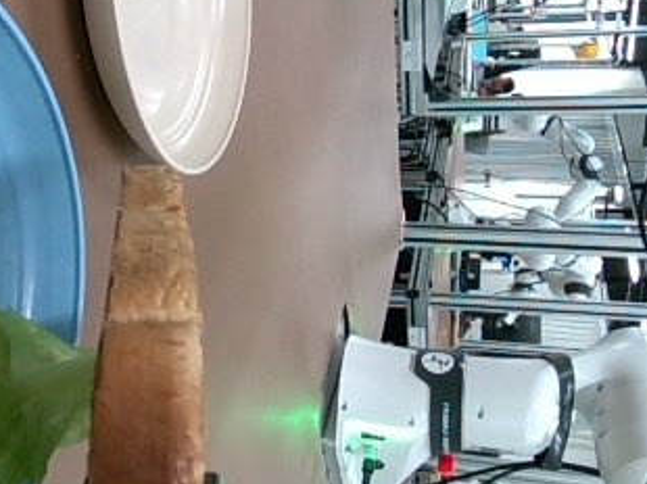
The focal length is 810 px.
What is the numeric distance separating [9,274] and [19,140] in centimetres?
5.0

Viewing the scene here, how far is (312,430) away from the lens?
0.90 meters

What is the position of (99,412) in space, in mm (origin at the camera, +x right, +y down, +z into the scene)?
(-36, 27, 127)

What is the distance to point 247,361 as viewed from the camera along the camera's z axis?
0.65 metres

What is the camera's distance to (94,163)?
0.38 meters

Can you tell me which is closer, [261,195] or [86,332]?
[86,332]

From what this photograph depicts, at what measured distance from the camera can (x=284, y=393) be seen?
2.532 ft

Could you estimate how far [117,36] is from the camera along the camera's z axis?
0.33 metres

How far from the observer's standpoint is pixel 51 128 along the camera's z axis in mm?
285

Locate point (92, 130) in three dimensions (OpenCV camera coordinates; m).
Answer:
(-0.109, -0.053, 0.370)

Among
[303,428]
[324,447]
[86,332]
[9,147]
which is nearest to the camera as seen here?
[9,147]

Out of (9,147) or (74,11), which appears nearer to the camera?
(9,147)

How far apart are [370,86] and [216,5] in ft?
2.44

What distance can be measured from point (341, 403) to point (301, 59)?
422 millimetres

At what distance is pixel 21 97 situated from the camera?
0.28 metres

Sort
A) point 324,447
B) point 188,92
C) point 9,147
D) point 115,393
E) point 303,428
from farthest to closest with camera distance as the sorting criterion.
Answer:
point 324,447, point 303,428, point 188,92, point 9,147, point 115,393

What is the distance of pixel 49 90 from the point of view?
27.7 centimetres

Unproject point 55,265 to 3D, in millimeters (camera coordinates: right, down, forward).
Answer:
(-103, 9, 302)

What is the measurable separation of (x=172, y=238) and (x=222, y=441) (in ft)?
1.47

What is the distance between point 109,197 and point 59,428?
176mm

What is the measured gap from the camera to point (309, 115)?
82.5 centimetres

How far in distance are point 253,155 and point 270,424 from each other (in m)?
0.25
